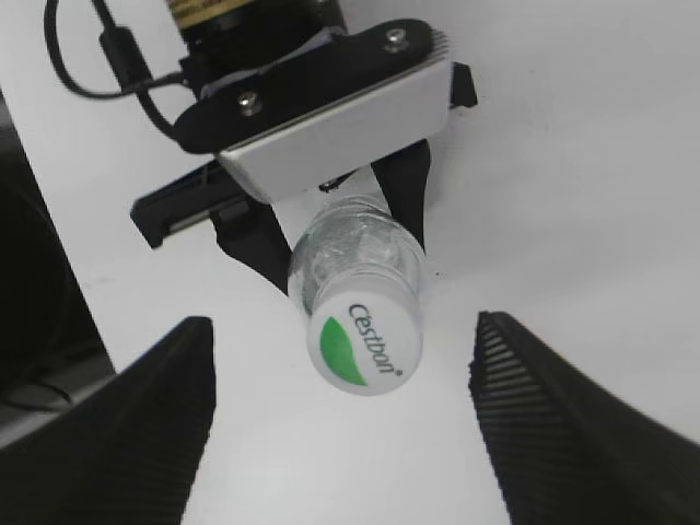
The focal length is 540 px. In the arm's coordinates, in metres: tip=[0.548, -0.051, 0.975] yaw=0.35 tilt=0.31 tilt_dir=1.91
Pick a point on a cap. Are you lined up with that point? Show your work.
Cap: pixel (366, 346)
Spot straight below the gripper: (345, 333)
Offset right in the picture ≈ 0.005 m
Offset up in the picture ≈ -0.003 m
Picture right, in the arm's axes = (cos(yaw), sin(yaw)) = (cos(0.35), sin(0.35)) = (0.939, 0.343)
Picture up, in the arm's axes = (-sin(yaw), cos(yaw)) = (-0.343, 0.939)
Move = offset right · picture right + offset up · picture up = 0.005 · (0.939, 0.343) + (-0.003) · (-0.343, 0.939) = (0.006, -0.001) m
New position = tip + move = (0.548, -0.051) + (0.006, -0.001) = (0.554, -0.052) m
Distance to move = √(0.006² + (-0.001)²) = 0.006 m
Lined up (within 0.02 m)? 0.006 < 0.02, so yes
